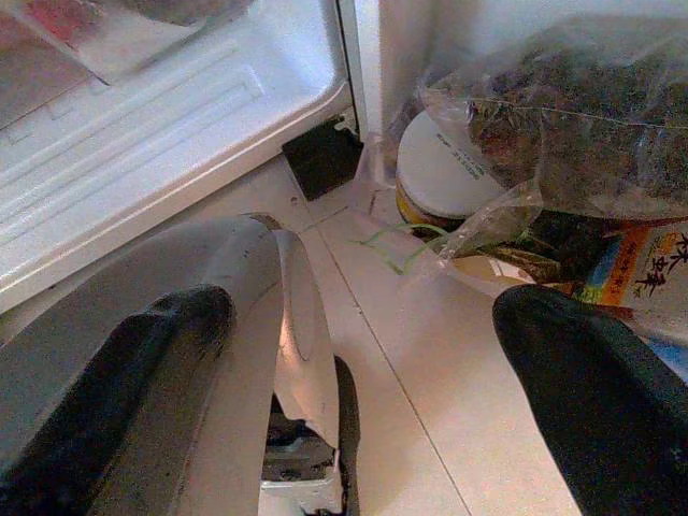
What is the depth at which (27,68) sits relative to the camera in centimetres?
37.4

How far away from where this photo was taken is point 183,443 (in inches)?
3.01

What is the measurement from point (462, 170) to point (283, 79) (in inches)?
9.23

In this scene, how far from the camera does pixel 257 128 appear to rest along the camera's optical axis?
434 millimetres

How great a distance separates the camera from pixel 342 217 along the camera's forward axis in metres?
0.513

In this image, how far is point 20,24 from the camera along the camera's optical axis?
335 millimetres

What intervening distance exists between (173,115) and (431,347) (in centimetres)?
37.4

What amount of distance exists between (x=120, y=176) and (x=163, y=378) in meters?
0.445

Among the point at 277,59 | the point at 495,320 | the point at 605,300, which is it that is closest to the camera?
the point at 495,320

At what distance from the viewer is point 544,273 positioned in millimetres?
267

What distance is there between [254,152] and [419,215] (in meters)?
0.213

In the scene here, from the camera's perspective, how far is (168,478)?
0.071m

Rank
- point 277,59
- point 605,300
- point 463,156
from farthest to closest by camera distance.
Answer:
point 277,59 → point 463,156 → point 605,300

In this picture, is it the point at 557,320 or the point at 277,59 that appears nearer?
the point at 557,320

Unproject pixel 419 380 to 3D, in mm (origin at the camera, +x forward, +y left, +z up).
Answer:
(484, -84, -142)

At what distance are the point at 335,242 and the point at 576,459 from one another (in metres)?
0.443

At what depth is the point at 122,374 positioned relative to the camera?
6.5 centimetres

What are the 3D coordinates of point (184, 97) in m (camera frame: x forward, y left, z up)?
(0.447, 0.167, 0.162)

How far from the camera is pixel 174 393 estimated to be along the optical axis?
0.240 ft

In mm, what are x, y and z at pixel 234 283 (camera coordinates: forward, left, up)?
(130, 33, -9)

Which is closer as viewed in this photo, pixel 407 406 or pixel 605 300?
pixel 605 300

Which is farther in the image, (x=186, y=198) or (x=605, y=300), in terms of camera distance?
(x=186, y=198)
